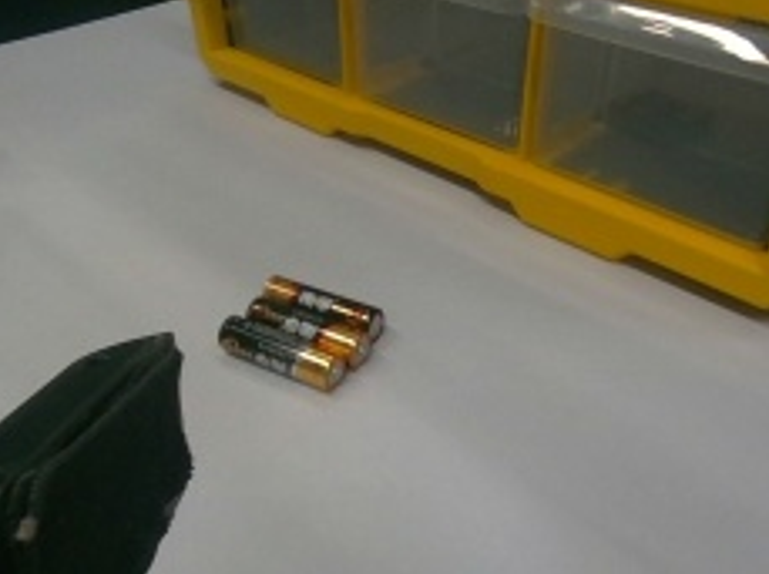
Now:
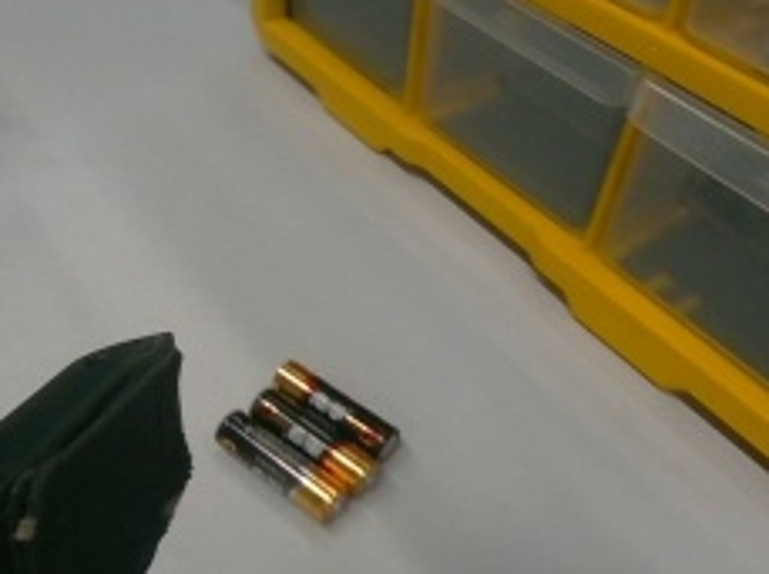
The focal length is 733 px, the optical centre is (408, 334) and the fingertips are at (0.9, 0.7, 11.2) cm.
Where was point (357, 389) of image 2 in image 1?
[337, 288]
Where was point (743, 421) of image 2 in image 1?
[693, 263]
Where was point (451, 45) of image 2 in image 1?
[376, 22]
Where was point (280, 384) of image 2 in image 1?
[269, 293]
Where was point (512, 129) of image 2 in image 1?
[443, 92]
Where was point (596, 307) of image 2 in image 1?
[540, 204]
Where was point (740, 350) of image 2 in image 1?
[672, 204]
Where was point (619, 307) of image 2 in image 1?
[561, 197]
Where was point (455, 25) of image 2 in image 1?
[375, 0]
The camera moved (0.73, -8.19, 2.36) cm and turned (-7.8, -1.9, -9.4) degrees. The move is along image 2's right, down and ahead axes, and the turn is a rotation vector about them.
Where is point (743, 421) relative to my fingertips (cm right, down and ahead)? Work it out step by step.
In image 1: (693, 263)
Lens distortion: small
Without the rotation = (693, 263) rotated by (7.8, 1.9, 9.4) degrees = (743, 211)
Disparity in y = 211 - 421 = -210 px
Pixels from centre = 211 - 334 = -123 px
Depth = (focal length × move down - pixels from centre × move ahead) / disparity = (733 × (-8.19) - (-123) × 2.36) / (-210) = (-6003.27 - (-290.28)) / (-210) = -5712.99 / (-210) = 27.2 cm
Right of the camera = (x - centre x) × depth / focal length = (743 - 408) × 27.2 / 733 = 12.4 cm
Down from the camera = (y - centre y) × depth / focal length = (421 - 334) × 27.2 / 733 = 3.2 cm
Offset = (right, down, depth) - fingertips = (12.4, 3.2, 27.2) - (0.9, 0.7, 11.2) = (11.5, 2.5, 16.0) cm
Between the fingers? no
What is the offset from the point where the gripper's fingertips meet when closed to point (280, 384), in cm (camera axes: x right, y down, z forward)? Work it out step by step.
In image 1: (269, 293)
Lens distortion: small
Without the rotation = (269, 293) rotated by (7.8, 1.9, 9.4) degrees = (308, 172)
Disparity in y = 172 - 384 = -212 px
Pixels from centre = 172 - 334 = -162 px
Depth = (focal length × move down - pixels from centre × move ahead) / disparity = (733 × (-8.19) - (-162) × 2.36) / (-212) = (-6003.27 - (-382.32)) / (-212) = -5620.95 / (-212) = 26.5 cm
Right of the camera = (x - centre x) × depth / focal length = (280 - 408) × 26.5 / 733 = -4.6 cm
Down from the camera = (y - centre y) × depth / focal length = (384 - 334) × 26.5 / 733 = 1.8 cm
Offset = (right, down, depth) - fingertips = (-4.6, 1.8, 26.5) - (0.9, 0.7, 11.2) = (-5.5, 1.1, 15.3) cm
Between the fingers? no
